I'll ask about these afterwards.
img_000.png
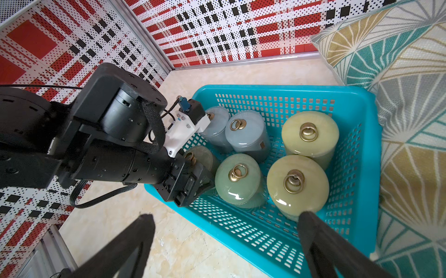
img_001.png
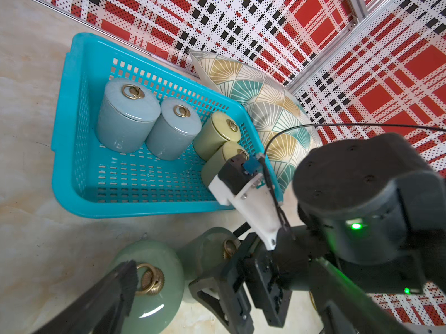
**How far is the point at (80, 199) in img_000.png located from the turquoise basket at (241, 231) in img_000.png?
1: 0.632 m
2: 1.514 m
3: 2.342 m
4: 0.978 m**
1

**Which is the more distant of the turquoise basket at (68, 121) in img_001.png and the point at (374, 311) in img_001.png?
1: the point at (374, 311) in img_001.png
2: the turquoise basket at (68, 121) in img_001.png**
2

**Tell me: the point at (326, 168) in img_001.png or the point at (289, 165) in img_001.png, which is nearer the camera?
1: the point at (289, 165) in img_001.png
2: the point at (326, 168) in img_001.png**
2

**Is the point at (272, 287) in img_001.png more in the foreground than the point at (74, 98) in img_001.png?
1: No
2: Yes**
2

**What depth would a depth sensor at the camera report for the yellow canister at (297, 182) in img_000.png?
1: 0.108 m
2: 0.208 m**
2

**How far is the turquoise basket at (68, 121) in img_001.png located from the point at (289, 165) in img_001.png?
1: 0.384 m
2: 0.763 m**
1

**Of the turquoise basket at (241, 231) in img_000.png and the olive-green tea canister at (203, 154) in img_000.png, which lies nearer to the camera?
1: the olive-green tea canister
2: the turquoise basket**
2

